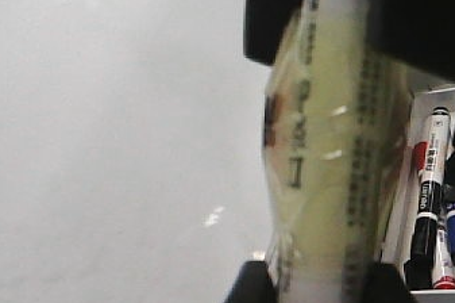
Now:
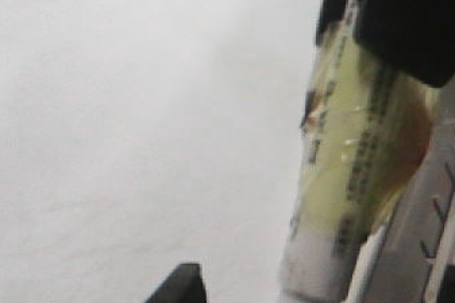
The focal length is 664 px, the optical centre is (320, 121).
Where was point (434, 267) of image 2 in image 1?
[384, 250]
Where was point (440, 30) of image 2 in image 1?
moved
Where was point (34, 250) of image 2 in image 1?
out of view
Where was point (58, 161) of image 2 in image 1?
out of view
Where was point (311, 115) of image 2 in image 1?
moved
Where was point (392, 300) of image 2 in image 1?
hidden
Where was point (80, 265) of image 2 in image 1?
out of view
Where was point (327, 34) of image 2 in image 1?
moved
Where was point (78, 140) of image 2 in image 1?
out of view
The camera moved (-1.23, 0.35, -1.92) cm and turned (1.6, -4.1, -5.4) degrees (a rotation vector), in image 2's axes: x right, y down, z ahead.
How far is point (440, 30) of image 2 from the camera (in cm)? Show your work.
Match in image 1: it moved, so can't triangulate
Estimated depth ≈ 13.2 cm
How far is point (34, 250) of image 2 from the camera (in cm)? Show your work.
Match in image 1: out of view, so can't triangulate
Estimated depth ≈ 23.6 cm
